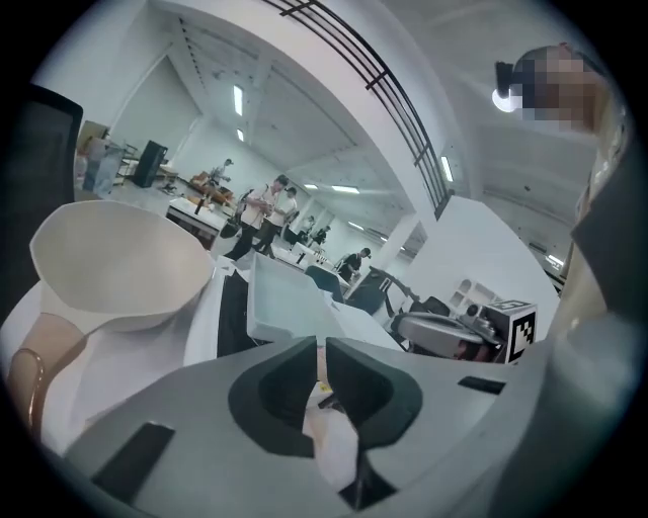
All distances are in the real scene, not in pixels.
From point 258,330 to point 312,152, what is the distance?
13.976ft

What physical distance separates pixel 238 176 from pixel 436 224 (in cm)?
630.3

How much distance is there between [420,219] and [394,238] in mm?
701

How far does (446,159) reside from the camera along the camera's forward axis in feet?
8.450

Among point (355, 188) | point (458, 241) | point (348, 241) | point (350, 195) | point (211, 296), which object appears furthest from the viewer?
point (348, 241)

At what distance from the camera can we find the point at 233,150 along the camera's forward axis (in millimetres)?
4202

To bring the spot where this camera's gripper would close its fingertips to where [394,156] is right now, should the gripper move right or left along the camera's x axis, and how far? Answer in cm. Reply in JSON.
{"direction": "right", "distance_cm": 102.1}

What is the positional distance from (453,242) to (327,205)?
3.895m

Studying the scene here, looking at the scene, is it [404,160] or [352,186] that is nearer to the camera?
[404,160]

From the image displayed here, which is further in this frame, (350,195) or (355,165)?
(350,195)

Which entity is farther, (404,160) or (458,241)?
(458,241)

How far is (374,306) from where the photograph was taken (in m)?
2.034

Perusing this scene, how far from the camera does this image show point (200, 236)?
1516mm

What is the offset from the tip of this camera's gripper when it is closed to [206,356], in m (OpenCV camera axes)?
(-0.135, 0.053, 0.014)

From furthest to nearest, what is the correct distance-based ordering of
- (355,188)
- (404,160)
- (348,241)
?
1. (348,241)
2. (355,188)
3. (404,160)

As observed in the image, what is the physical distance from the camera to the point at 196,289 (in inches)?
7.28

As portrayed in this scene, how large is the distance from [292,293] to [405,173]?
2.664 meters

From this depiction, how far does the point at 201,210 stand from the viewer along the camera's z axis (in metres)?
1.380

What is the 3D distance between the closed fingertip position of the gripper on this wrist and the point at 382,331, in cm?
84.1

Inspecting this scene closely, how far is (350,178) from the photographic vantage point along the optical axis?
138.98 inches

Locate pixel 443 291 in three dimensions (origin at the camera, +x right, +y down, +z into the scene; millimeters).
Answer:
(2187, 607, 2332)

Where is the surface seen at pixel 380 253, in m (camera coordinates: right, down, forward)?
(1.096, -0.102, 2.867)

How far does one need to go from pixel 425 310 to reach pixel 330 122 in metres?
3.076

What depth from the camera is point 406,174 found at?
2103 millimetres

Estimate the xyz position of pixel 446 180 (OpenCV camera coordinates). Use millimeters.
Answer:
(3001, -1926, 2920)

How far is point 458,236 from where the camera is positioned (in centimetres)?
253.6

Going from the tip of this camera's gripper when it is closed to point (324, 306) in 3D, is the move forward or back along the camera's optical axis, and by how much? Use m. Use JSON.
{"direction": "forward", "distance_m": 0.192}
